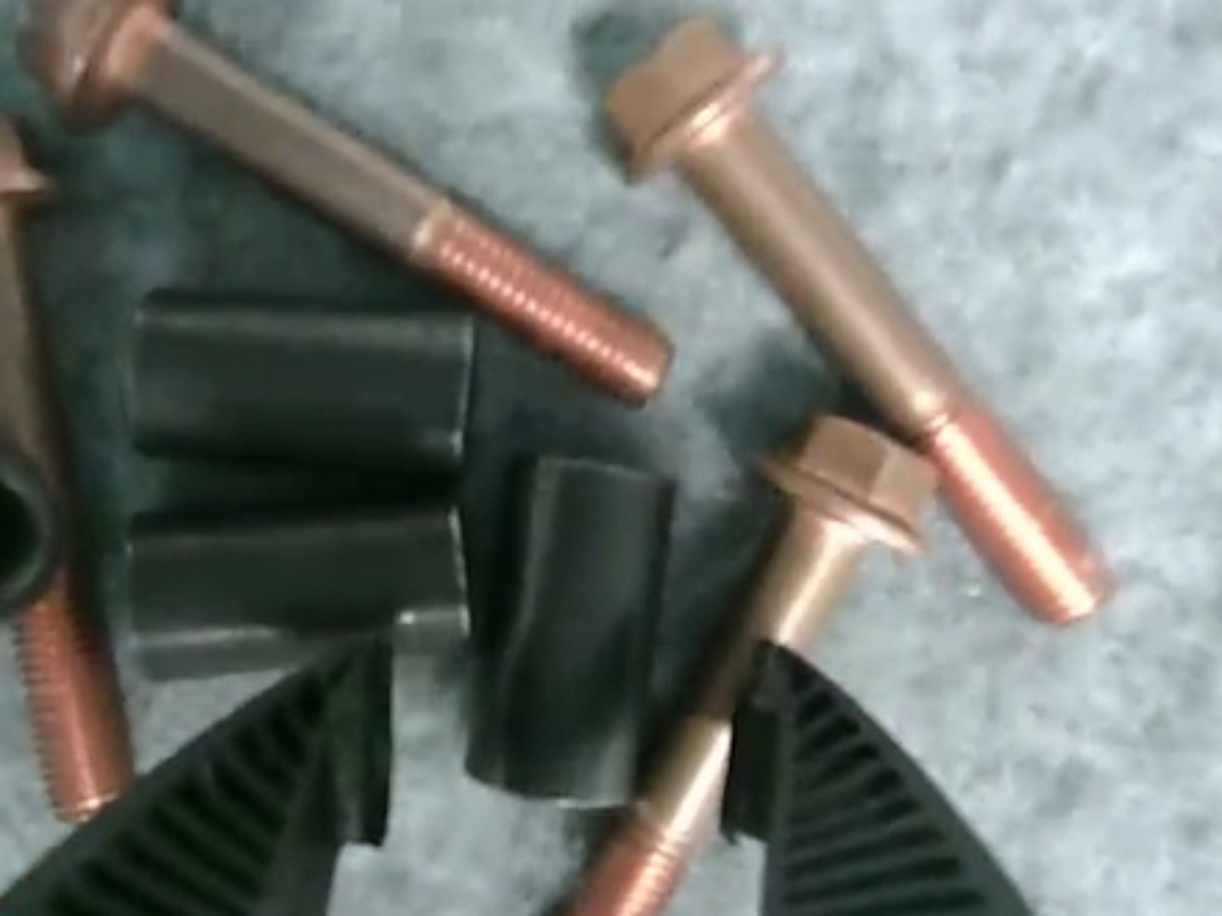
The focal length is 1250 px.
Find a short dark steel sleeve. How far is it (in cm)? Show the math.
Position in the image: (560, 716)
Opposite edges: (547, 798), (602, 463)
Size in pixels = sqrt((602 - 547)^2 + (798 - 463)^2) = 339 px
Real size: about 3.3 cm
Distance from the camera = focal length * real size / size in pixels = 1250 * 3.3 / 339 = 12.2 cm
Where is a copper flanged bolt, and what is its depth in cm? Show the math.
Position in the image: (683, 109)
Opposite edges: (657, 47), (1022, 603)
Size in pixels = sqrt((1022 - 657)^2 + (603 - 47)^2) = 665 px
Real size: about 6.8 cm
Distance from the camera = focal length * real size / size in pixels = 1250 * 6.8 / 665 = 12.8 cm
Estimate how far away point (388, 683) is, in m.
0.13
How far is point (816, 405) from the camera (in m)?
0.13
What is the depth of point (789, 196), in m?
0.13
